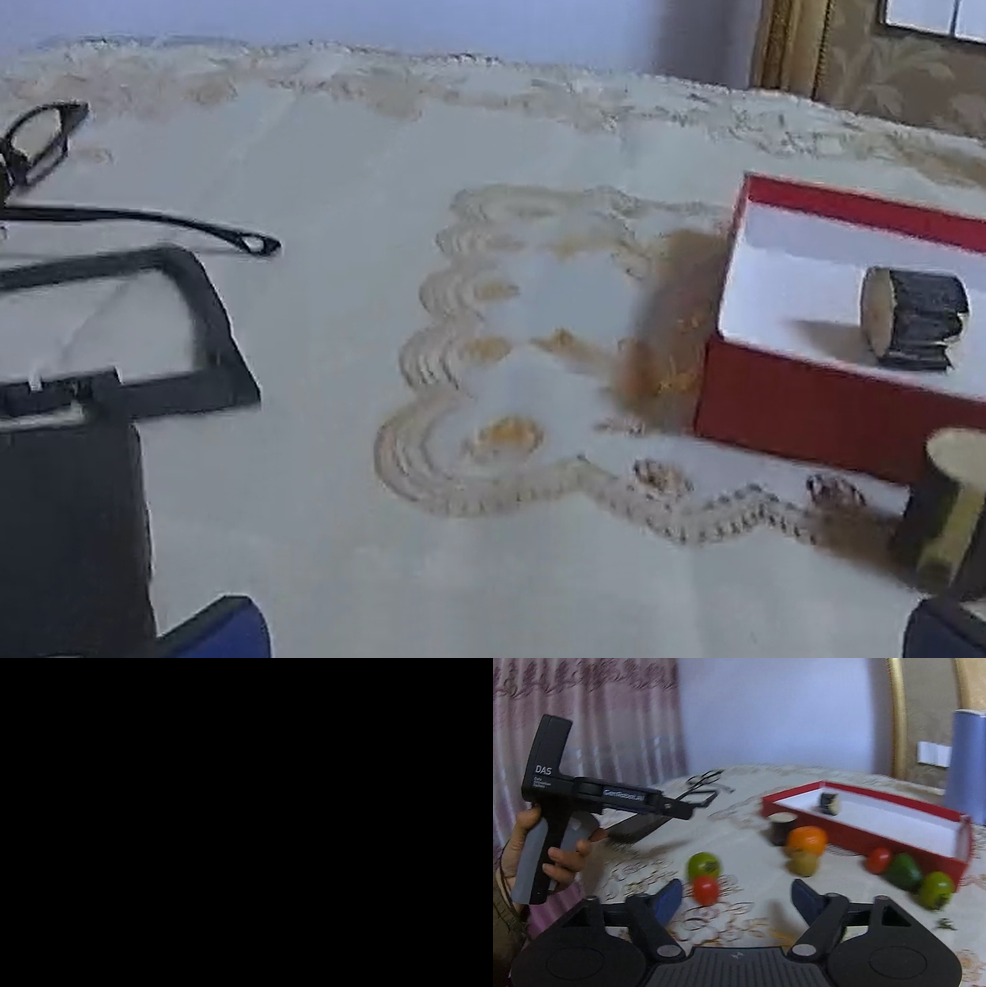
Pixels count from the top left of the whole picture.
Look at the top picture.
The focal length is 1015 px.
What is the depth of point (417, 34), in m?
1.008
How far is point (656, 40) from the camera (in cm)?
105.9
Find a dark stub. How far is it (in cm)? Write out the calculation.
Pixel: (914, 319)
Edge pixels: (860, 315), (965, 326)
Size in the image = √((965 − 860)² + (326 − 315)²) = 106 px
Physical size ≈ 4.0 cm
Depth = focal length × physical size ÷ size in the image = 1015 × 4.0 ÷ 106 = 38.3 cm
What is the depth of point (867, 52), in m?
1.007
